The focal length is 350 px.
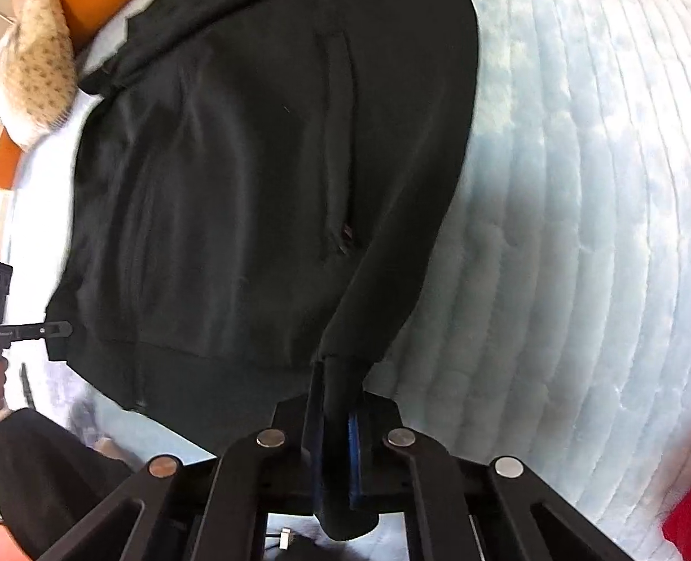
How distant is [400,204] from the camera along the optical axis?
0.510ft

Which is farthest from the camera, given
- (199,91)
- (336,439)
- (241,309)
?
(199,91)

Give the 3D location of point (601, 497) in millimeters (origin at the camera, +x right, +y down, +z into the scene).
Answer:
(124, 105, 110)

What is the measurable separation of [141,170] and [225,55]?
0.428 ft

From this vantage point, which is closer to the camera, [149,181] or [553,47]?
[553,47]

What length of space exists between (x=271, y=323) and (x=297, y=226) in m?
0.053

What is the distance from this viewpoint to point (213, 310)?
0.204 meters

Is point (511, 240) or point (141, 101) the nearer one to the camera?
point (511, 240)

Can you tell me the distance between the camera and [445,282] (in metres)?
0.160

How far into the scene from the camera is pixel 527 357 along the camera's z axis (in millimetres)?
138

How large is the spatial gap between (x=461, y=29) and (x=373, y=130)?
0.094 m

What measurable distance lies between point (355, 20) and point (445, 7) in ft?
0.212

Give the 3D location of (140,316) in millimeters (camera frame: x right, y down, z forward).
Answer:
(-161, 28, 239)

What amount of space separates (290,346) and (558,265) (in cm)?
13.5

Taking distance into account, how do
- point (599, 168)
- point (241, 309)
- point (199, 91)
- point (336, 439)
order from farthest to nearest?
point (199, 91) → point (241, 309) → point (599, 168) → point (336, 439)

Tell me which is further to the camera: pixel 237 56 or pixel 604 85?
pixel 237 56

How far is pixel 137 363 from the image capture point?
0.782 ft

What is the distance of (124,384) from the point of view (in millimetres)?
240

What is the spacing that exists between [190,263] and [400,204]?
14.7 cm

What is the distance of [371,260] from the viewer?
5.97 inches

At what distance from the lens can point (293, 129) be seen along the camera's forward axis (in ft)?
0.654

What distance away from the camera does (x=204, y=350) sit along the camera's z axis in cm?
20.5

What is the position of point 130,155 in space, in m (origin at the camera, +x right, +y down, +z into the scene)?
(-0.213, -0.124, 0.284)
